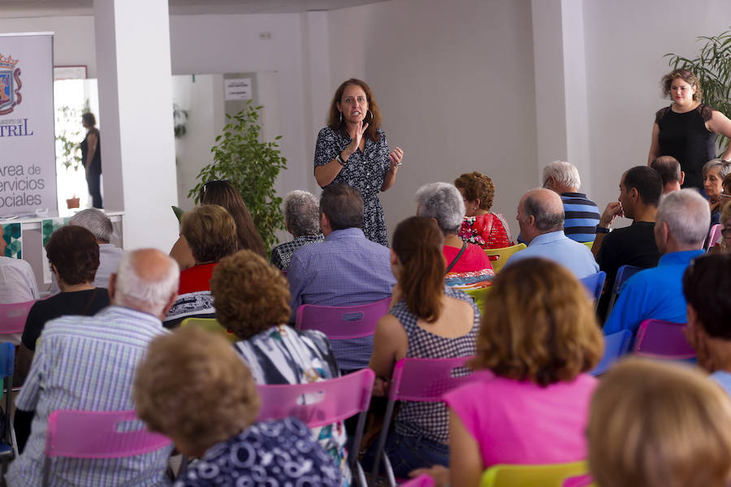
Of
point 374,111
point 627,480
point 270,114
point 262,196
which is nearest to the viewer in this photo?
point 627,480

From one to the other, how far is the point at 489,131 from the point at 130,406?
23.7 ft

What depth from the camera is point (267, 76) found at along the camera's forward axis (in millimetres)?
9797

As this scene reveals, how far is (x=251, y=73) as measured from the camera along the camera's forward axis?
975cm

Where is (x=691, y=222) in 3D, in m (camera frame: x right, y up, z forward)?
(1.17, 0.07, 3.09)

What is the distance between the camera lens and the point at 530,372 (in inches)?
68.1

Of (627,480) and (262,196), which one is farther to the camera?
(262,196)

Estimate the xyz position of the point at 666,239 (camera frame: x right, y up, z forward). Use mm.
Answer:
(1094, 13, 3123)

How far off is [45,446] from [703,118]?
18.2ft

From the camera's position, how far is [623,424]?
101 cm

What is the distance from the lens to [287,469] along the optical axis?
157cm

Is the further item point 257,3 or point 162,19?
point 257,3

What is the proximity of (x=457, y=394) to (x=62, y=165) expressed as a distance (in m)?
9.28

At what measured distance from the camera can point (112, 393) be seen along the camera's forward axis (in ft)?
7.38

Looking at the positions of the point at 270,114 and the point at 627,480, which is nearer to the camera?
the point at 627,480

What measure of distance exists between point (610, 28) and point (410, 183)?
8.99ft

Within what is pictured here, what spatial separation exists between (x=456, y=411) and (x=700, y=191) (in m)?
5.15

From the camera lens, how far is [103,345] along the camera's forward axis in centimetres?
223

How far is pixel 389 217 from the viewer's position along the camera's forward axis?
9867mm

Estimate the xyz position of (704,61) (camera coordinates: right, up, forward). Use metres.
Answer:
(2.87, 1.54, 7.28)

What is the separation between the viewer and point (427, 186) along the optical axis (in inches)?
157

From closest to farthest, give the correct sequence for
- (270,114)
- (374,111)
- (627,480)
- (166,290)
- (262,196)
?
(627,480) < (166,290) < (374,111) < (262,196) < (270,114)

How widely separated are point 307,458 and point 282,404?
24.0 inches
